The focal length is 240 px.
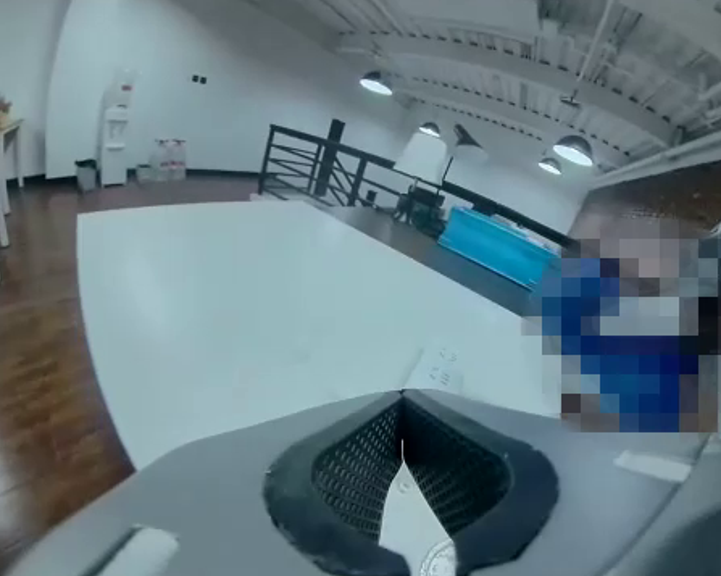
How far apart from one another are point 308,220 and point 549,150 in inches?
199.76

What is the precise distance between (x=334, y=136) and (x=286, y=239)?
3.15 m

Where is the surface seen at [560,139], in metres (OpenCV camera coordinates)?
(2.080, -1.536, 1.758)

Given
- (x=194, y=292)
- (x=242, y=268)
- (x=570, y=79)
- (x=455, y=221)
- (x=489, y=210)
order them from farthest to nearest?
(x=570, y=79) > (x=489, y=210) > (x=455, y=221) > (x=242, y=268) > (x=194, y=292)

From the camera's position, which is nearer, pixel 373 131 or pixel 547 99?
pixel 547 99

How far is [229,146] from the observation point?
3079 mm

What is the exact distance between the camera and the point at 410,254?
0.63 metres

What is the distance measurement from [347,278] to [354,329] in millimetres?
131

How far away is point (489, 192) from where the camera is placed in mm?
4007

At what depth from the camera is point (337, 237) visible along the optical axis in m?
0.57

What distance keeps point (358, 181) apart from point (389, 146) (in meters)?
3.13

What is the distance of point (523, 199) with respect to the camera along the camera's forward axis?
3.77m

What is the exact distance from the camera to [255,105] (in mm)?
2953

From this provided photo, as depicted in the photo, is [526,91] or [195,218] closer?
[195,218]

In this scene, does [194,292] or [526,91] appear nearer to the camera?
[194,292]

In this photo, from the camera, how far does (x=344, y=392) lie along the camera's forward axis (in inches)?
9.11

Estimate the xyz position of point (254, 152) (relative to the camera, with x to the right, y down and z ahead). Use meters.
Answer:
(-1.734, -2.089, 3.383)

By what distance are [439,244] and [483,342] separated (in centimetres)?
51.8

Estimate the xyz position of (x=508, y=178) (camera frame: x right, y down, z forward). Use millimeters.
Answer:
(2780, -2049, 3778)

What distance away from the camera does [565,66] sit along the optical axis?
4.905 feet

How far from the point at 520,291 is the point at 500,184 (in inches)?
171.57

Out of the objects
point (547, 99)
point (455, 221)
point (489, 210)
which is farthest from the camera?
point (547, 99)

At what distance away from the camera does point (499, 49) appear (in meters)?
1.84
